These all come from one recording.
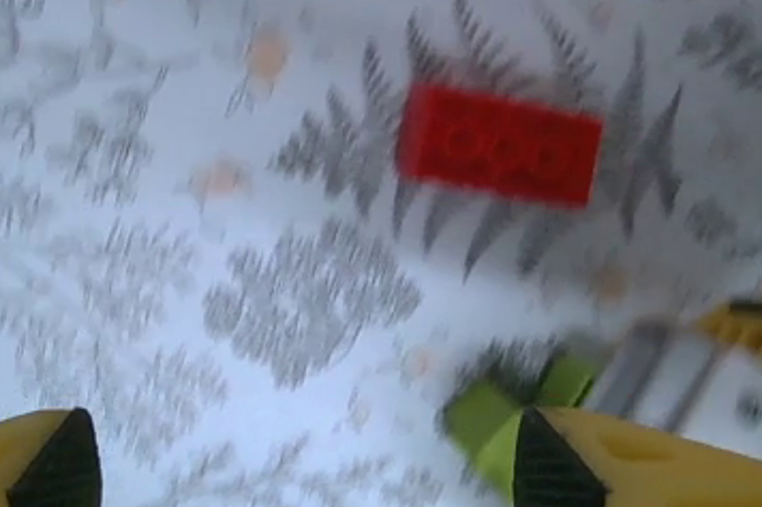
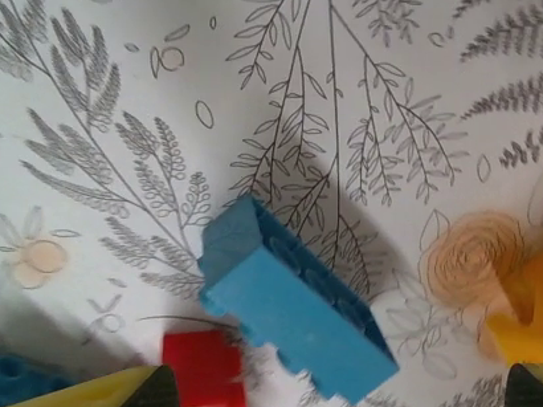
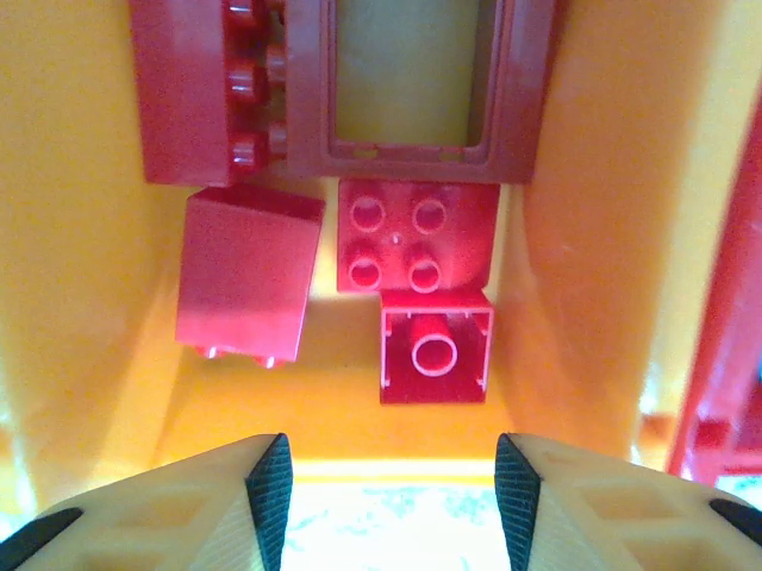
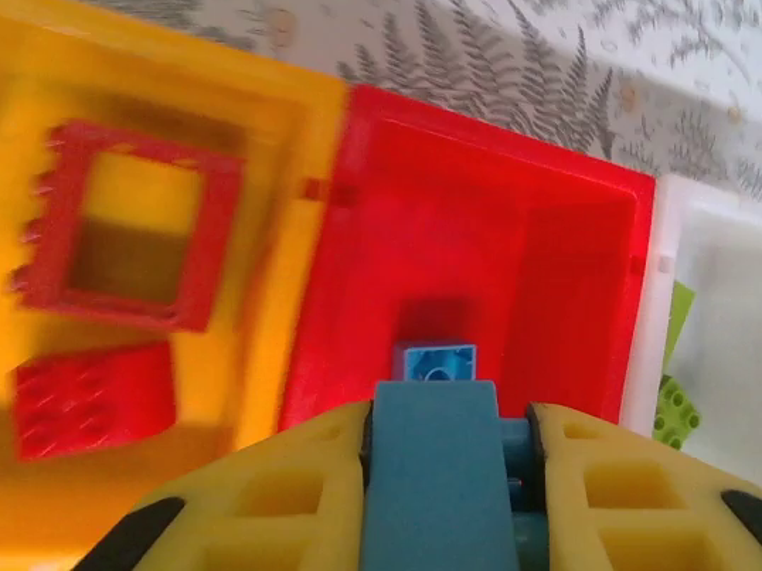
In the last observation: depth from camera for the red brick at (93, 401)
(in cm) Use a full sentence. The z-distance from the camera to the red brick at (93, 401) is 18.9 centimeters.
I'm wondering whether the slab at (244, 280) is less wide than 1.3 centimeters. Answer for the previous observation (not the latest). no
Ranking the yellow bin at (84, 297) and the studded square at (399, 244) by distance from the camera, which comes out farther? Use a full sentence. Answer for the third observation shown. Of the yellow bin at (84, 297) and the studded square at (399, 244), the more distant from the viewpoint is the studded square.
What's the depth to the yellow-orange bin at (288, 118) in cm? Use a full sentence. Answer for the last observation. From where the picture was taken, the yellow-orange bin at (288, 118) is about 17.2 centimeters away.
